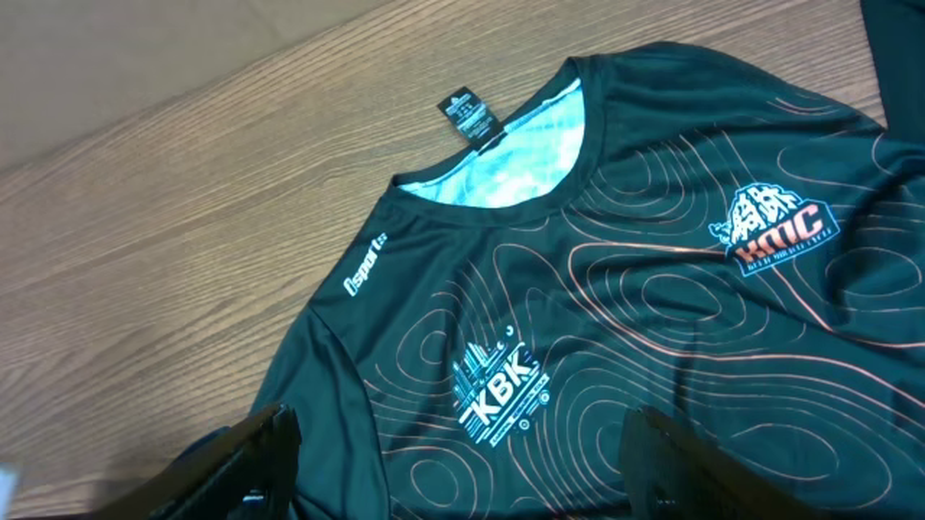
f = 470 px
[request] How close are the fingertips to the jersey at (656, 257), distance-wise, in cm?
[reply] Around 28 centimetres, I'd say.
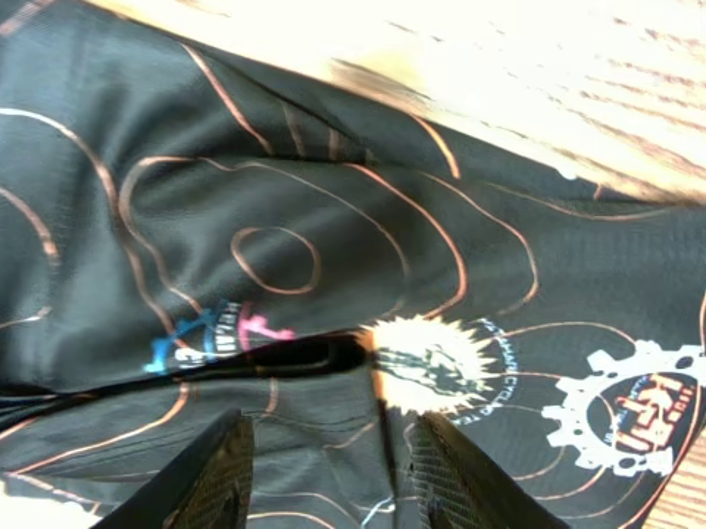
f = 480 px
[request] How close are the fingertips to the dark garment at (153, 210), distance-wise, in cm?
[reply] Around 7 centimetres, I'd say.
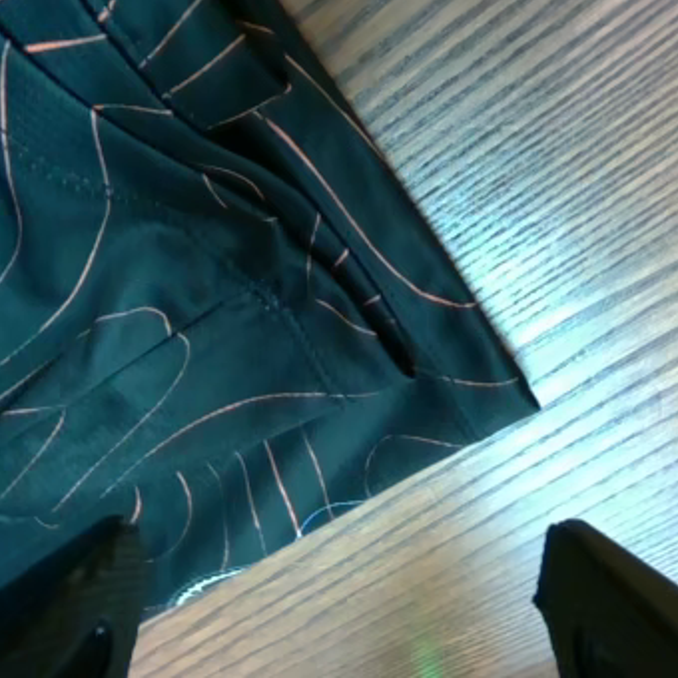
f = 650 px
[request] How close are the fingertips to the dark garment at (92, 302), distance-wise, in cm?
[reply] Around 9 centimetres, I'd say.
